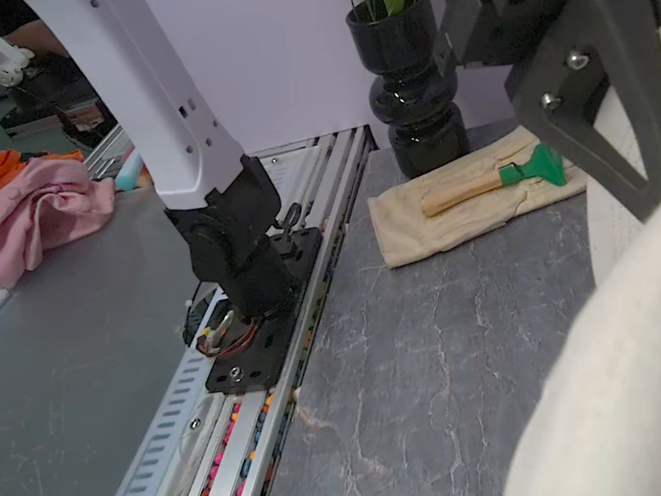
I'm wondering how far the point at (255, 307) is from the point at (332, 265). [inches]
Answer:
4.1 in.
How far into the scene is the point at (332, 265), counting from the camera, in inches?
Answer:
24.2 in.
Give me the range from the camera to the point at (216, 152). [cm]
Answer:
46.7 cm.
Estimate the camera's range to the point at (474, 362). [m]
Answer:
0.430 m.
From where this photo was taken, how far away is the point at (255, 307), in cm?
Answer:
55.1 cm.
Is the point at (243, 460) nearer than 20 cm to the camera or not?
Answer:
No.
